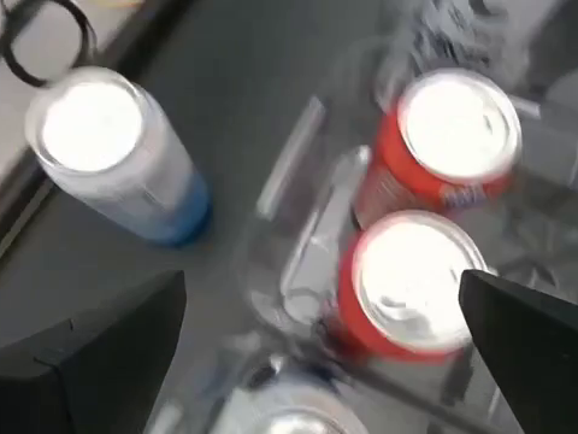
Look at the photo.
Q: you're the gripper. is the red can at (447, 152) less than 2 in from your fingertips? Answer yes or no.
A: No.
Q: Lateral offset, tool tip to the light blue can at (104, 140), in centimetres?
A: 9.7 cm to the left.
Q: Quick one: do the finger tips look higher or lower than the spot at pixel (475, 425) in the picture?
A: Higher.
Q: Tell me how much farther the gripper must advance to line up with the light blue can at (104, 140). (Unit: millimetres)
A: ~83 mm.
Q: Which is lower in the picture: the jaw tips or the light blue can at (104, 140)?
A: The jaw tips.
